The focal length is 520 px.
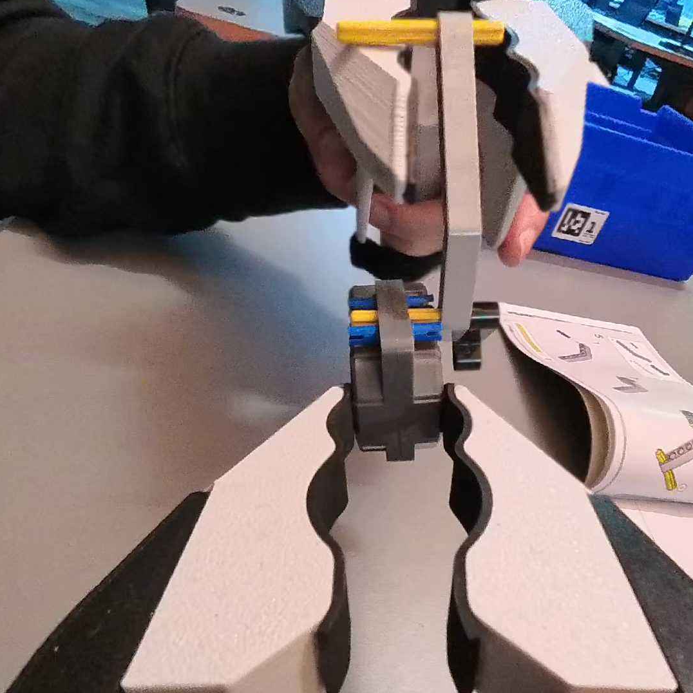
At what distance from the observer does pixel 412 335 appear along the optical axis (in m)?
0.126

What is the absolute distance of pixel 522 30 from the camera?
0.160 metres

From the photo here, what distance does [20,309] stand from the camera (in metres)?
0.267

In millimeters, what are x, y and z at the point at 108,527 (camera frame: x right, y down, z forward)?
(-82, 66, 182)

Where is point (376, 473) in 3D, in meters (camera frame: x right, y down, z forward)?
(0.015, 0.059, 0.223)

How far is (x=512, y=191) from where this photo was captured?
15.8 centimetres

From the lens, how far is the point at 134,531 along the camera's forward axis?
18.2 centimetres

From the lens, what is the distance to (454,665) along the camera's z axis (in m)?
0.148

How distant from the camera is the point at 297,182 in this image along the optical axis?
0.301m

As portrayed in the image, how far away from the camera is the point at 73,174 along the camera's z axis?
28.6 cm

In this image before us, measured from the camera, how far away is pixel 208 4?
2.628 ft
